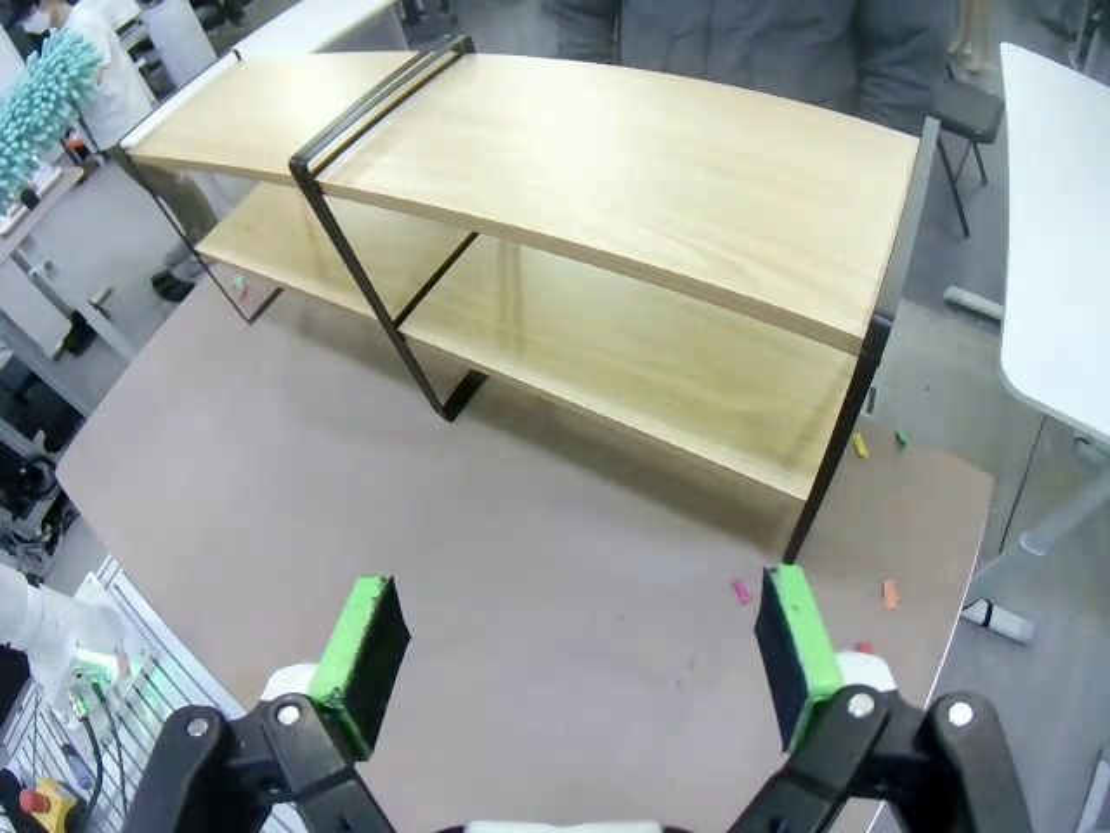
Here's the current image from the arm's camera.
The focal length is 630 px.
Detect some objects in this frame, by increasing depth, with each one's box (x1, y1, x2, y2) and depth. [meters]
1. green eraser: [754, 566, 843, 751], 0.101 m
2. green eraser: [307, 576, 409, 760], 0.105 m
3. wooden shelf: [130, 54, 917, 352], 0.324 m
4. wooden shelf: [402, 238, 855, 500], 0.467 m
5. white table: [59, 281, 992, 831], 0.552 m
6. white table: [970, 43, 1110, 599], 0.609 m
7. wooden shelf: [198, 184, 467, 318], 0.705 m
8. black chair: [933, 66, 1004, 238], 1.482 m

